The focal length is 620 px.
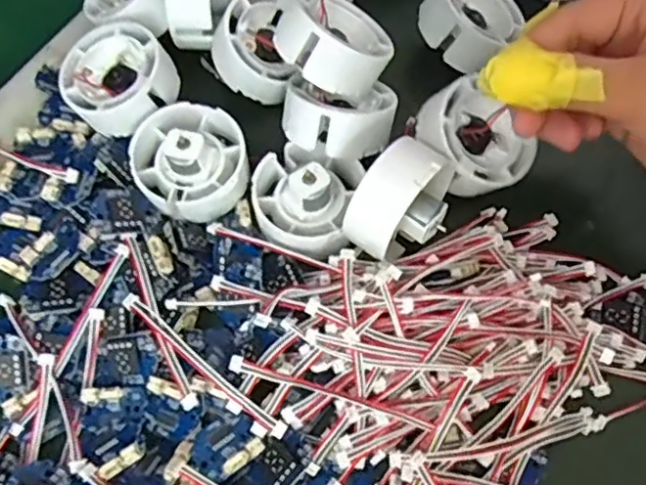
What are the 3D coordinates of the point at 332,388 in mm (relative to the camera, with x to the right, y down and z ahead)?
(4, 59, 250)

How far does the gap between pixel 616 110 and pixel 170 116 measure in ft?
0.648

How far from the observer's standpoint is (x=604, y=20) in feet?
0.774

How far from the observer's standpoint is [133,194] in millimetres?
285

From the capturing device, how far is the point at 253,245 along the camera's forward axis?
0.284m

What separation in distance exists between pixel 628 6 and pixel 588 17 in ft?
0.046

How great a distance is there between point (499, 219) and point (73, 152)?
21.6 centimetres

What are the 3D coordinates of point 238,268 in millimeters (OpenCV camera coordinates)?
(-38, 12, 273)

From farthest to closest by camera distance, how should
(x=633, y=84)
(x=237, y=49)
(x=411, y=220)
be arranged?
(x=237, y=49) > (x=411, y=220) > (x=633, y=84)

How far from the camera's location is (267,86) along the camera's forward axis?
311 millimetres

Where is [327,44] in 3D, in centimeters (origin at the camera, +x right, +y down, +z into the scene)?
(0.2, -8.8, 27.2)

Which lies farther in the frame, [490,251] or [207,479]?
[490,251]

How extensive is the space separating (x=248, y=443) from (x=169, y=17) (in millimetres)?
216

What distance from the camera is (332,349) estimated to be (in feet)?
0.824

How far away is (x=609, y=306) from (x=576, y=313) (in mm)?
28

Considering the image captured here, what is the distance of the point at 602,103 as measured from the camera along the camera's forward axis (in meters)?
0.222

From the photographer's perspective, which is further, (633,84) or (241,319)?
(241,319)

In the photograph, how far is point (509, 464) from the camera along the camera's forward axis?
0.803ft

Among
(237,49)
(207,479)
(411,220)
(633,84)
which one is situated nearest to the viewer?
(633,84)

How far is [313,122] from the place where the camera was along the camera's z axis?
0.285 meters

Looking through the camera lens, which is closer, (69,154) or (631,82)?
(631,82)

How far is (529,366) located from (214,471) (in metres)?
0.134

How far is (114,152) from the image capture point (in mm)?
310
